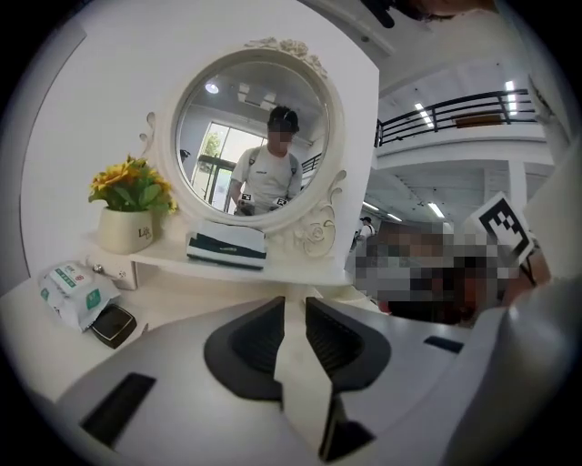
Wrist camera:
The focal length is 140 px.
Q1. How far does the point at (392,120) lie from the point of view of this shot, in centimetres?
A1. Around 216.6 cm.

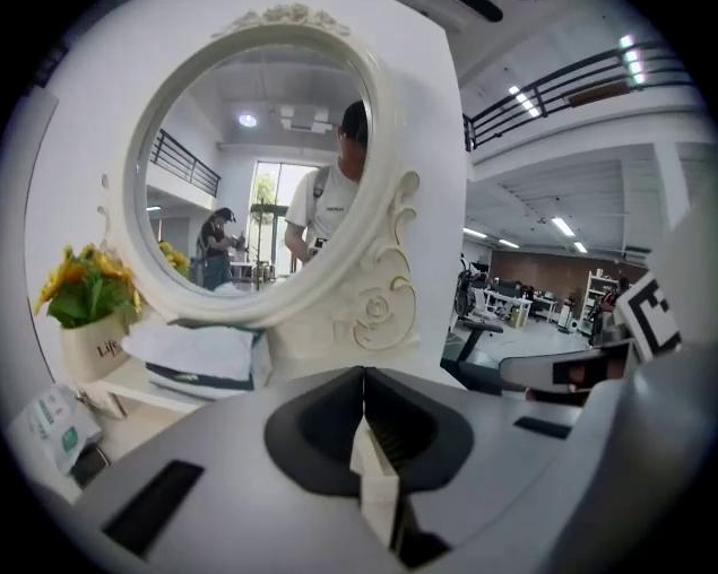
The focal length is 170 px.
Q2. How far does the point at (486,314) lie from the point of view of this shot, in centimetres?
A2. Around 355.8 cm.

